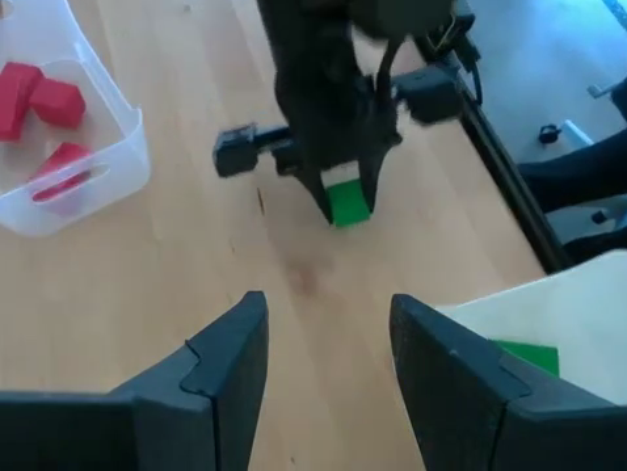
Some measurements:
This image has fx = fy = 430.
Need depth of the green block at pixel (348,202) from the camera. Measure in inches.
14.3 inches
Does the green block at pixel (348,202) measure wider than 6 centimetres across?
No
